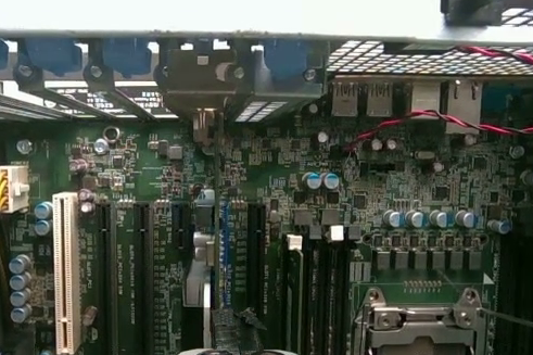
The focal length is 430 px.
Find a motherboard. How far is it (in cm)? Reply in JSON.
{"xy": [343, 235], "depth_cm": 22.2}
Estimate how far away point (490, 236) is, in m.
0.24
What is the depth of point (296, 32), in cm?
8.3
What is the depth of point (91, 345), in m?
0.24
